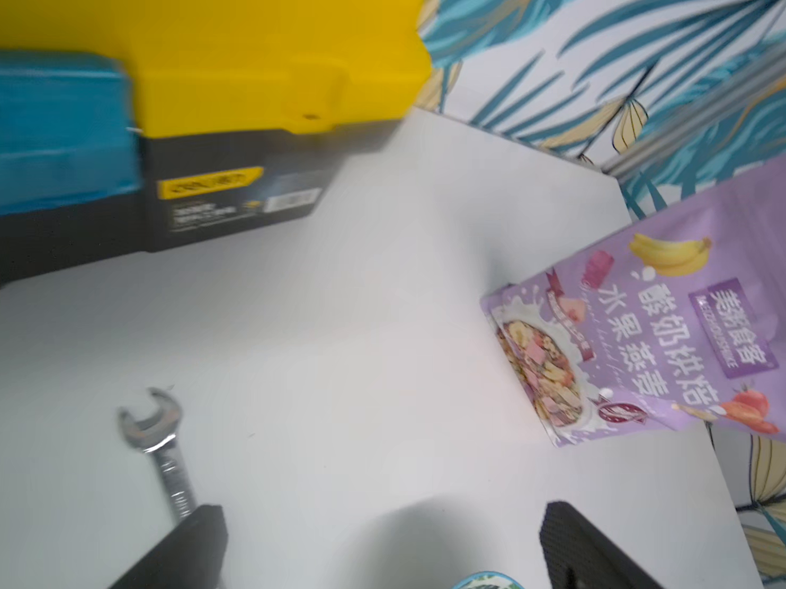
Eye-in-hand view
- gap fingertips the small wrench: 6.9 inches
